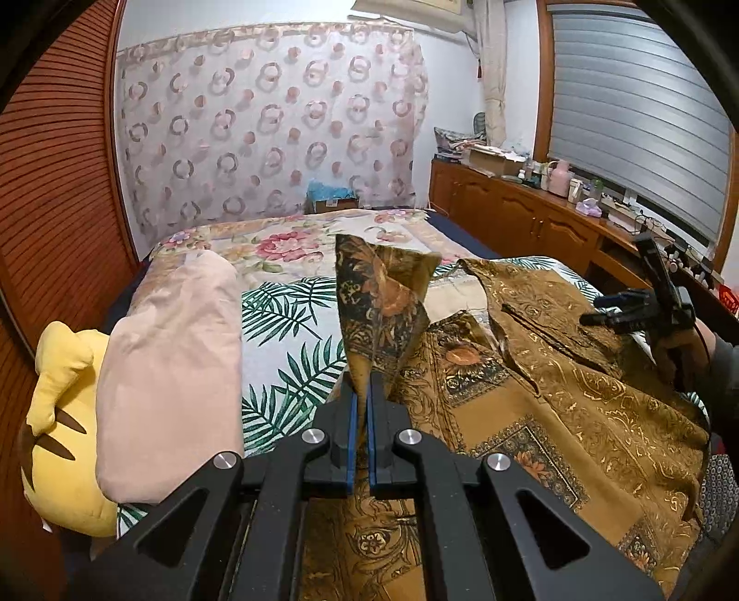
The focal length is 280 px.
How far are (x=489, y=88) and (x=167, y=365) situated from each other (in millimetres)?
2539

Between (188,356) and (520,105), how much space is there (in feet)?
7.952

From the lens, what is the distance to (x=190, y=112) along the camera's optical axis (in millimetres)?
1266

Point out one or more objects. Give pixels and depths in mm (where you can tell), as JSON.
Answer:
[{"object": "brown-and-gold patterned garment", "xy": [554, 393], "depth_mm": 214}, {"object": "bed", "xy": [287, 352], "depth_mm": 248}, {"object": "pink pillow", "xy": [171, 370], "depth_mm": 192}, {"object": "yellow plush toy", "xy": [65, 416]}]

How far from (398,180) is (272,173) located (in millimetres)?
948

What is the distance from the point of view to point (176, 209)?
62.91 inches

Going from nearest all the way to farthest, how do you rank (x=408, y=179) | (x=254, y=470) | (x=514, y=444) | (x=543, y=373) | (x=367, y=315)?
(x=254, y=470) → (x=367, y=315) → (x=514, y=444) → (x=543, y=373) → (x=408, y=179)

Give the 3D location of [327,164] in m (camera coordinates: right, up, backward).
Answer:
(-0.253, 1.040, -1.840)

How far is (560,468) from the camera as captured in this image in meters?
0.155

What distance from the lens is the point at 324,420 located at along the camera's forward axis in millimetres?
84

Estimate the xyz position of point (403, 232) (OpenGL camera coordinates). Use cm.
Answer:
(17.8, 35.3, -123.9)

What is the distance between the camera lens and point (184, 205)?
5.275 ft

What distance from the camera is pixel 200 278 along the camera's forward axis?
26.3 cm

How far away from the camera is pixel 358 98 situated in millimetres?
1602

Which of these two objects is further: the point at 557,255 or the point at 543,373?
the point at 557,255

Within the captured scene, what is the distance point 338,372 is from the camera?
0.230 meters

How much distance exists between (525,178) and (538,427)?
192.0 centimetres

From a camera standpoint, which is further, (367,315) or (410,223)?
(410,223)
